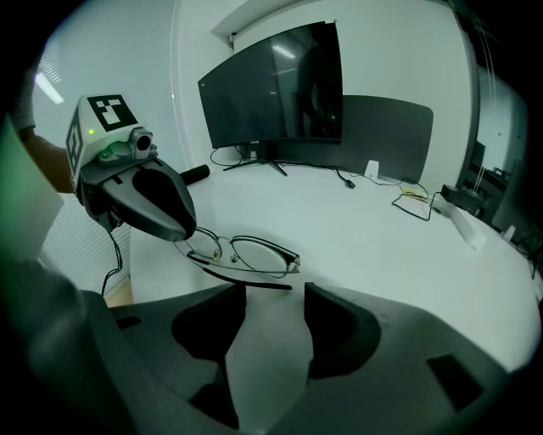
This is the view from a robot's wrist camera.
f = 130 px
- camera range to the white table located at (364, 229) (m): 0.175
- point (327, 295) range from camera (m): 0.072
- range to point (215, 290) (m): 0.071
